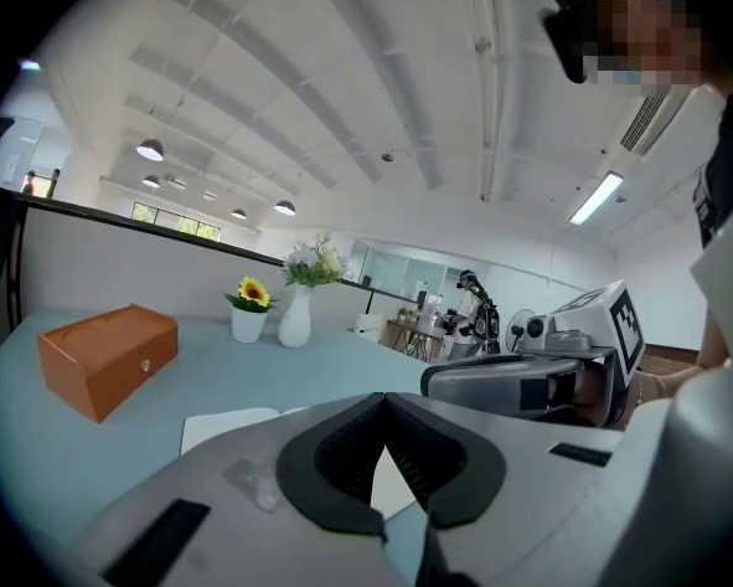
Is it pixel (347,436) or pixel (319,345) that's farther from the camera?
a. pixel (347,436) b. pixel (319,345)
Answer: b
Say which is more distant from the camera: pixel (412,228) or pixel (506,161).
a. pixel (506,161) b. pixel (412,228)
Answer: b
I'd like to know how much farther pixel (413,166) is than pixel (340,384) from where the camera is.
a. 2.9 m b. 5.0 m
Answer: a
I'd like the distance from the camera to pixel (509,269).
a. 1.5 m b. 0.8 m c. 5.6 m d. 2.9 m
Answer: d
